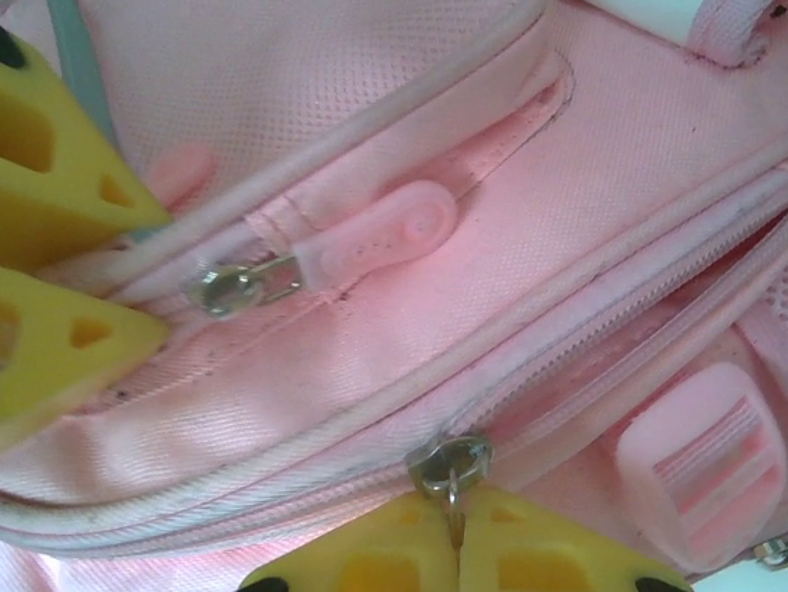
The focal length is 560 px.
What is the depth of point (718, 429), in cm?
10.0
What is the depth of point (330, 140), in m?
0.091
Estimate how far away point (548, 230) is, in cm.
9.9
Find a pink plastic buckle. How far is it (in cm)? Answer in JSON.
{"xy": [703, 455], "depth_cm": 10.1}
